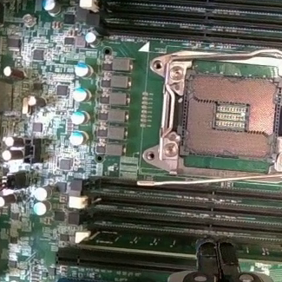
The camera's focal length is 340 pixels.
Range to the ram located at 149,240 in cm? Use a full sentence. From the lens, the ram located at 149,240 is about 21.0 cm away.
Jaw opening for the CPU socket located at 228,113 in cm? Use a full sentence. The span of the CPU socket located at 228,113 from edge to edge is 5.8 cm.
